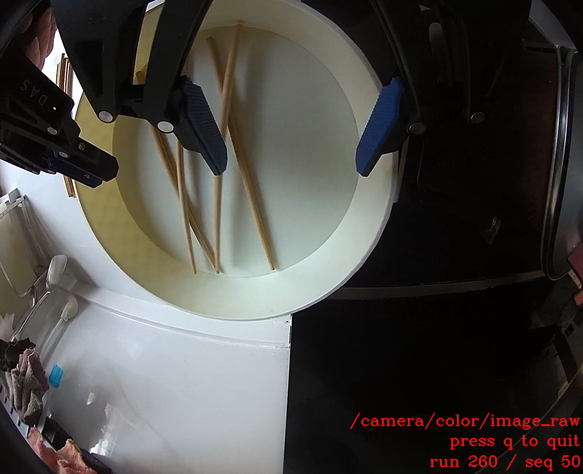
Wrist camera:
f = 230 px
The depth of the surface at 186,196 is 206 mm.
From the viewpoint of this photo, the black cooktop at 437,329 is 237 mm away.
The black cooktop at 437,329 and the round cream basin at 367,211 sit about 209 mm from each other.
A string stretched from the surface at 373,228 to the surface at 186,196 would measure 176 mm.
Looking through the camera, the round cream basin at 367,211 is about 170 mm away.
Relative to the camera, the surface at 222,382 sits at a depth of 260 mm.
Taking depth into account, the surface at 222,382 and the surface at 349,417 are 186 mm apart.
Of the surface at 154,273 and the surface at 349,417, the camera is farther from the surface at 154,273.
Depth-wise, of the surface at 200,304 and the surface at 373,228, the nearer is the surface at 373,228.
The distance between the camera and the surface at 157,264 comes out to 232 mm.
